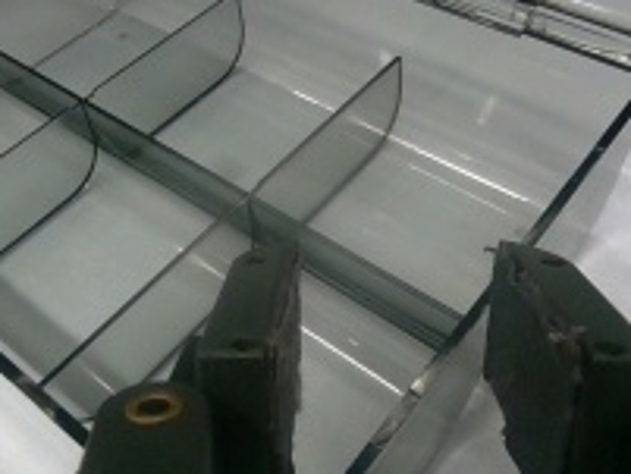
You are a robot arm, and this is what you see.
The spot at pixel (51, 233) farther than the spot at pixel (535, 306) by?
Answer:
9.9 centimeters.
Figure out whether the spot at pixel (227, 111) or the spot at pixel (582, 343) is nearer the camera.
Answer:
The spot at pixel (582, 343).
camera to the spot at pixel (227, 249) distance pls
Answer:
16.0 centimeters.
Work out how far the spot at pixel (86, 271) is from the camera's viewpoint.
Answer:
17.2 centimeters.
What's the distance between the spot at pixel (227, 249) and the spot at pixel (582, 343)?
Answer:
10.2 centimeters.
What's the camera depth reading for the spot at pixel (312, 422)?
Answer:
14.1 centimeters.
